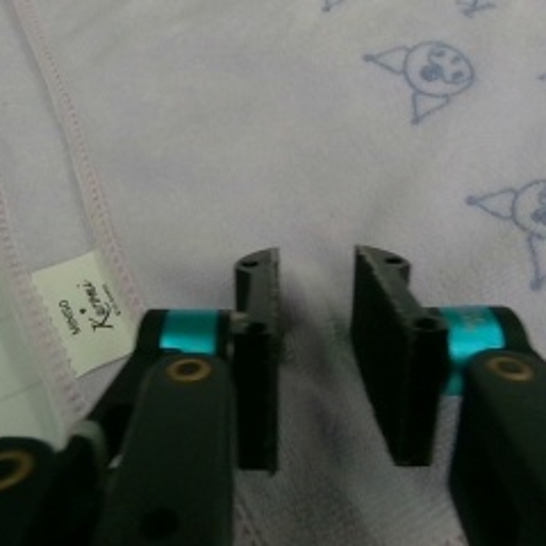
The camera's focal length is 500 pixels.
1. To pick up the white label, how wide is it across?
1.5 cm.
